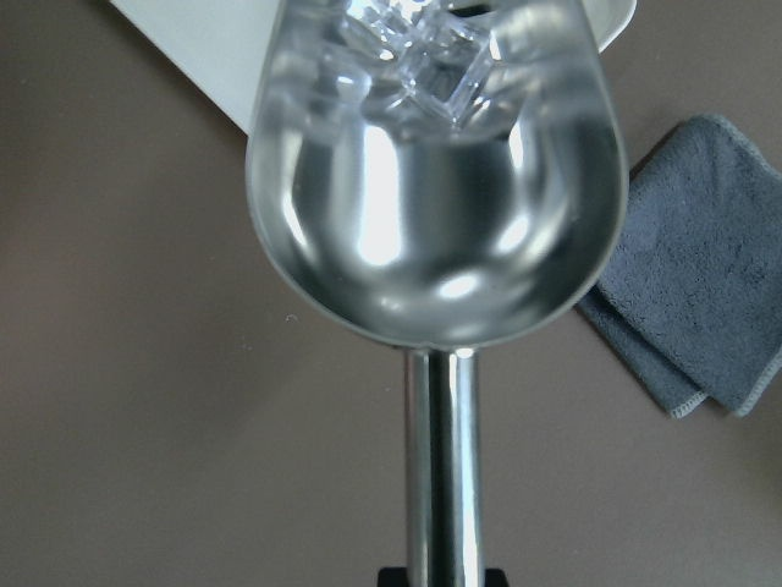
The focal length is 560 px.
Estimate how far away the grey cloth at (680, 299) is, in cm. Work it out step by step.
True size ≈ 15.7 cm
Opposite edges: (680, 126), (680, 416)
Size in pixels = 416 − 126 = 290 px
Depth = focal length × true size ÷ size in pixels = 560 × 15.7 ÷ 290 = 30.3 cm
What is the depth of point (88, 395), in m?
0.298
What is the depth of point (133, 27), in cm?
32.0
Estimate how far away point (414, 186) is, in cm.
14.6
